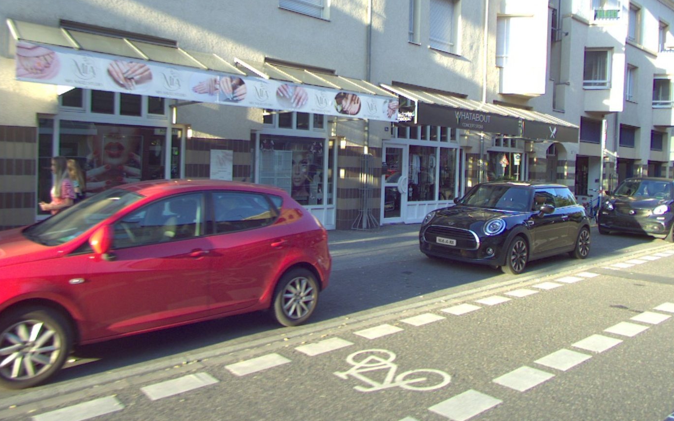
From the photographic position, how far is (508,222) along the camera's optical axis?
7.89 meters

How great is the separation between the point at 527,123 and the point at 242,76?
9.78 metres

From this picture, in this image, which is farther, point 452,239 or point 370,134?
point 370,134

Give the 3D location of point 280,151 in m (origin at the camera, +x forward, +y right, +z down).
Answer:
(10.88, -1.30, -1.29)

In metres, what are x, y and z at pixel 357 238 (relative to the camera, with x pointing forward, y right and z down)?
(10.54, 0.42, 0.57)

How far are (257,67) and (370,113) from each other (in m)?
2.73

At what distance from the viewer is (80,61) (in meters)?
6.48

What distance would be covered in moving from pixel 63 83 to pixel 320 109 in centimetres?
466

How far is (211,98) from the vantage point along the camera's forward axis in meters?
7.87

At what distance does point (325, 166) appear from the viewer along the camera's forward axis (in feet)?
38.5

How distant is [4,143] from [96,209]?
4.19 m

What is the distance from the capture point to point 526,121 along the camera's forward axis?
14.8 metres

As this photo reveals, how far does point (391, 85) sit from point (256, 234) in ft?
26.9

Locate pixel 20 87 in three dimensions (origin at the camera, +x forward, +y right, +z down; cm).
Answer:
(708, -494, -185)

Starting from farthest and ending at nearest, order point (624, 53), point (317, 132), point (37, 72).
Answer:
1. point (624, 53)
2. point (317, 132)
3. point (37, 72)

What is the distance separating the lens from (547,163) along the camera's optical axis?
60.6 ft

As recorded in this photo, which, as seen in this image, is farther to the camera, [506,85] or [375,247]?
[506,85]

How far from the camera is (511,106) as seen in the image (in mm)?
15513

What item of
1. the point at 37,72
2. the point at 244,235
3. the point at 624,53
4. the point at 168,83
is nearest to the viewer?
the point at 244,235

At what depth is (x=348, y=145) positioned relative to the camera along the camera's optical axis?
11792mm

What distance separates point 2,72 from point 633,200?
14.3 meters

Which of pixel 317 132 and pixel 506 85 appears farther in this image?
pixel 506 85

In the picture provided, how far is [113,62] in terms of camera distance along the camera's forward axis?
679cm
